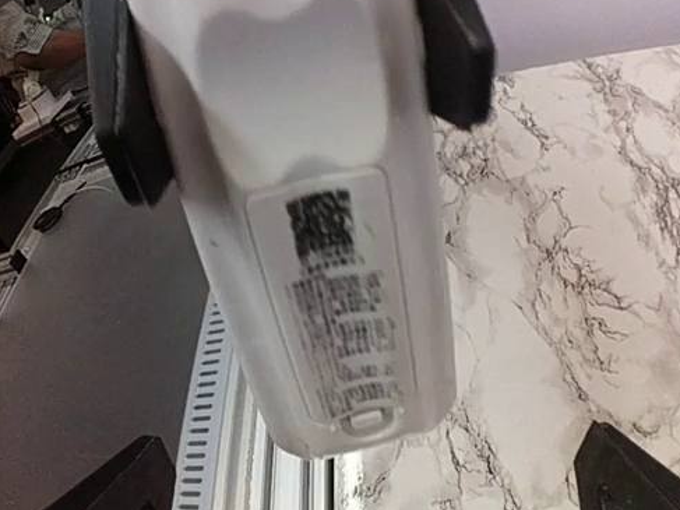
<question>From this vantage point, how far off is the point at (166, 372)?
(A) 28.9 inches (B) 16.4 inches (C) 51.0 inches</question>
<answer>(B)</answer>
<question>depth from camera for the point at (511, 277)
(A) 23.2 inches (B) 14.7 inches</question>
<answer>(B)</answer>
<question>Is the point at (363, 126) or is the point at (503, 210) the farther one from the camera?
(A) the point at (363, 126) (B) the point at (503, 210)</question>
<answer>(B)</answer>
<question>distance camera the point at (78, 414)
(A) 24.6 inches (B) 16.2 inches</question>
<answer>(B)</answer>
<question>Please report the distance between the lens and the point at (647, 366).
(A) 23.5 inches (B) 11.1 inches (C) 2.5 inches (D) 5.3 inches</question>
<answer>(B)</answer>
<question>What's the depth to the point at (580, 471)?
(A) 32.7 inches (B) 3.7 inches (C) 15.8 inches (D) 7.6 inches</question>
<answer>(B)</answer>
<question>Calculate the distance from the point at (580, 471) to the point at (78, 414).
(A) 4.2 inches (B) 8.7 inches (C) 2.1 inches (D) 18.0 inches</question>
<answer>(D)</answer>
